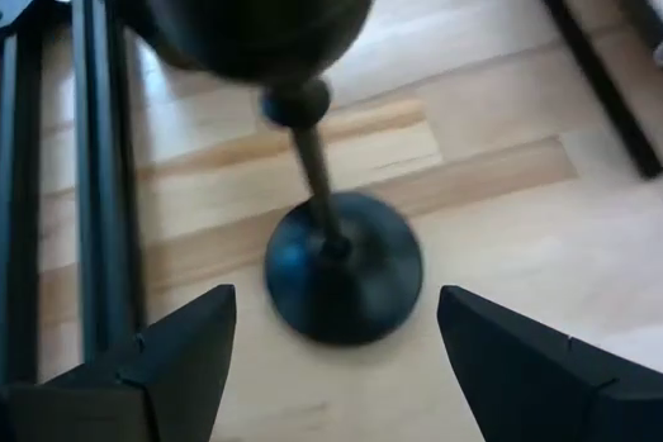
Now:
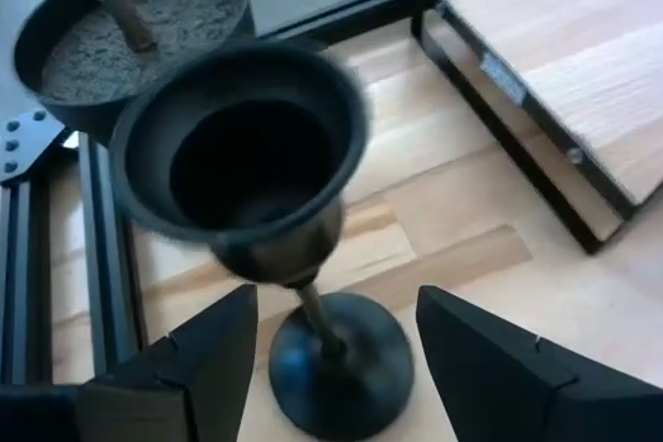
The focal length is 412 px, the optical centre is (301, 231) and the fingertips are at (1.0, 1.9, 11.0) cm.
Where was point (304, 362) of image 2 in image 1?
[304, 260]
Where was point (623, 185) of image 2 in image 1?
out of view
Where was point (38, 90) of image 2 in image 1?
out of view
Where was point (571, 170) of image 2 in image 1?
[652, 73]
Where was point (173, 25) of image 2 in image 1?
out of view
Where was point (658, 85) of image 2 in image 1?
out of view
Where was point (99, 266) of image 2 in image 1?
[89, 145]
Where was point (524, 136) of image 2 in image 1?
[598, 31]
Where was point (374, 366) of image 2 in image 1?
[378, 271]
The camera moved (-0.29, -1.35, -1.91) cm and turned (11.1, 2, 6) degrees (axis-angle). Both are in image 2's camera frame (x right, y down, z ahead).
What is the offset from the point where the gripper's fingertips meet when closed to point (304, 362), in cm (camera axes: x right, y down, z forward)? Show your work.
Match in image 1: (304, 260)
Lens distortion: small, but there's too little parallax to triangulate reliably
Depth ~ 17.2 cm
Right of the camera = (x - centre x) * depth / focal length = (304 - 301) * 17.2 / 412 = 0.1 cm
Down from the camera = (y - centre y) * depth / focal length = (362 - 231) * 17.2 / 412 = 5.5 cm
From the fingertips = (right, down, depth) - fingertips = (0.1, 5.5, 17.2) - (1.0, 1.9, 11.0) = (-0.9, 3.6, 6.2) cm
Between the fingers? no
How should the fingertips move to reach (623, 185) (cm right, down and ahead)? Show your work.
Match in image 1: out of view, so can't triangulate
Depth ~ 14.9 cm
Right of the camera ~ 11.8 cm
Down from the camera ~ -1.7 cm
From the fingertips = (right, down, depth) - fingertips = (11.8, -1.7, 14.9) - (1.0, 1.9, 11.0) = (10.8, -3.6, 3.9) cm
Between the fingers? no
